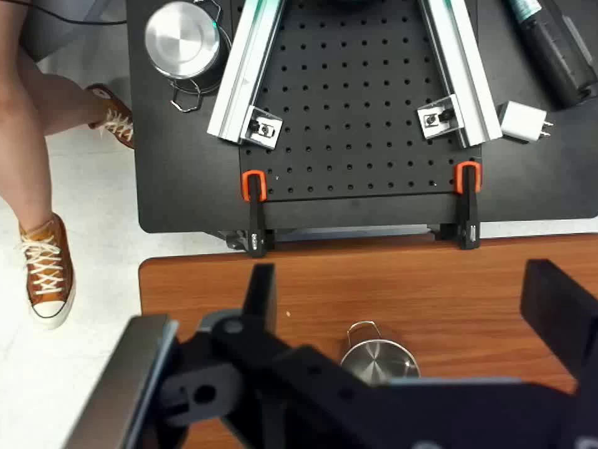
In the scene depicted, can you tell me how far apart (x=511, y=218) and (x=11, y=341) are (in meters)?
1.571

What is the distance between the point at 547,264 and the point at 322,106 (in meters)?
0.464

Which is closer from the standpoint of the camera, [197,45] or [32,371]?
[197,45]

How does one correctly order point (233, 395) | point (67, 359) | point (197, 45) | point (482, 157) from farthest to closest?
1. point (67, 359)
2. point (482, 157)
3. point (197, 45)
4. point (233, 395)

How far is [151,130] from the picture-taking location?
1.994 feet

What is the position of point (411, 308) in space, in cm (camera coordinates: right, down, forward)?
(14.5, 10.9, 58.1)

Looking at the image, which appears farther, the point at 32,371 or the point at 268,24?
the point at 32,371

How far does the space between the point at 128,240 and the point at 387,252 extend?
3.613 feet

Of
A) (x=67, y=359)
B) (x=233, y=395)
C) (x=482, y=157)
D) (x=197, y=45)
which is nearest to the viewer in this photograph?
(x=233, y=395)

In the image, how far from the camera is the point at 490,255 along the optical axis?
565 mm

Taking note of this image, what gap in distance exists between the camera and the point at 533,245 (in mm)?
560

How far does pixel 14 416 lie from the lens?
5.035 feet

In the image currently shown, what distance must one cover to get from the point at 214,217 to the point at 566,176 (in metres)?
0.456

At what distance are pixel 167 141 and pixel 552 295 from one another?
21.53 inches

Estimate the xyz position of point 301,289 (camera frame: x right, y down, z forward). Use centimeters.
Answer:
(0.4, 8.4, 59.7)

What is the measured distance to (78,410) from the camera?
4.966ft

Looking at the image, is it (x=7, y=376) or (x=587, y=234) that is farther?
(x=7, y=376)

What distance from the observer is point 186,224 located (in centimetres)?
61.4

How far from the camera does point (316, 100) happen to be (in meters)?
0.580

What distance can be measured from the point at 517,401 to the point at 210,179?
0.549 metres

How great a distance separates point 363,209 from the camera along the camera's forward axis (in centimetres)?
58.9

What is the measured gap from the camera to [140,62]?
603mm

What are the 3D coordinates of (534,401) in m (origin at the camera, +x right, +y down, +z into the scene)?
(0.046, 0.035, 0.088)
